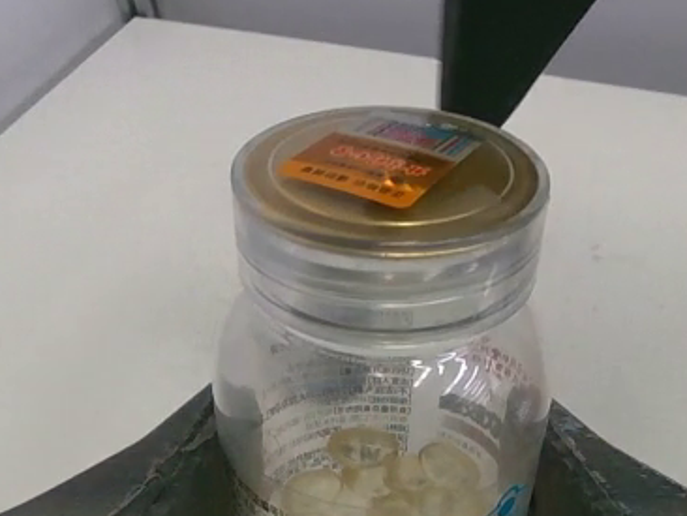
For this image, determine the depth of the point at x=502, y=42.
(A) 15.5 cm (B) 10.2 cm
A
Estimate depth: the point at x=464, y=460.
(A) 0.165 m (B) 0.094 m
B
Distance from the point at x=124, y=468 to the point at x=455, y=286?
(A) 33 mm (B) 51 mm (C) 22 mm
B
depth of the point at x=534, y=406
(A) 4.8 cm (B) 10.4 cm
B
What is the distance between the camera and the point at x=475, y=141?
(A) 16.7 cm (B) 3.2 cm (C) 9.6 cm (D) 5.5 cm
C
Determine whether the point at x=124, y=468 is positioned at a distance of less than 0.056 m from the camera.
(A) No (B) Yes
A
